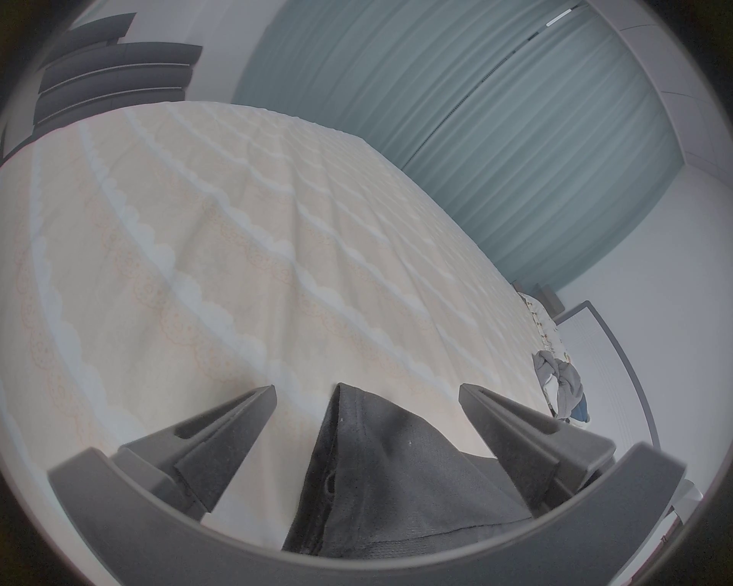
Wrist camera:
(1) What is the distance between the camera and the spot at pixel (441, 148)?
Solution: 106.5cm
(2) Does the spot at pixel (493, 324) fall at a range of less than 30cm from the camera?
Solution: No
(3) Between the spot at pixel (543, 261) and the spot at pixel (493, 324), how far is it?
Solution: 152.1cm
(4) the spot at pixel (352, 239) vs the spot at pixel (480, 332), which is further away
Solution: The spot at pixel (480, 332)
